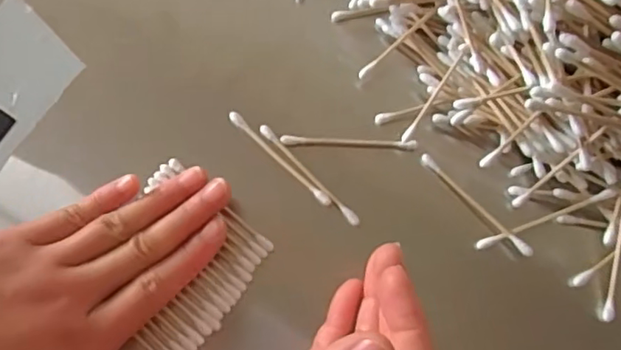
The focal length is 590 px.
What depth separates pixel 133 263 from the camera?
0.909 feet

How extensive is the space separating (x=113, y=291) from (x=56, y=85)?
12.4 centimetres

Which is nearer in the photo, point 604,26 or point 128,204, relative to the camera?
point 604,26

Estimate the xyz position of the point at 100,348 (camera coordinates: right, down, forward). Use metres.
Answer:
(-0.094, 0.078, 0.264)

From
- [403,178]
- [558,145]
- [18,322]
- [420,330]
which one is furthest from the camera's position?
[403,178]

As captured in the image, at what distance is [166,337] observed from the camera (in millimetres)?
281

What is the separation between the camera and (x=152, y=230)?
28.3 centimetres

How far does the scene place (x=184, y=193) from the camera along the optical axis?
289 mm

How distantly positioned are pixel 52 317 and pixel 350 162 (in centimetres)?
16.5

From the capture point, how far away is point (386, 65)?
1.077 feet

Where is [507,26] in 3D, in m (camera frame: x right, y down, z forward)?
(0.092, -0.069, 0.276)

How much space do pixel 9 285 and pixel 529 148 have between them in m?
0.248

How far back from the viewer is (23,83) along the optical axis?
1.056ft

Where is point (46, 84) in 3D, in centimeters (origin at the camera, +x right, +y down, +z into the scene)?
(-14.5, -5.0, 32.2)

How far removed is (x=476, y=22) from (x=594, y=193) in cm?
10.2

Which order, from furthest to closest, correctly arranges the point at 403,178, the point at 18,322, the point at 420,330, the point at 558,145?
the point at 403,178 → the point at 558,145 → the point at 18,322 → the point at 420,330

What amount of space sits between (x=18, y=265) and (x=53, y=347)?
4.2 cm

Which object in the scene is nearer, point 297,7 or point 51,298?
point 51,298

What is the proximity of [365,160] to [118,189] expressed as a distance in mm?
129

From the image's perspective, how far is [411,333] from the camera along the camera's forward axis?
21.9 cm

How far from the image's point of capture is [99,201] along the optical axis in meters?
0.287

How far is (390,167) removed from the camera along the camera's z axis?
0.323 meters

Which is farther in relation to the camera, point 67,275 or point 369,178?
point 369,178
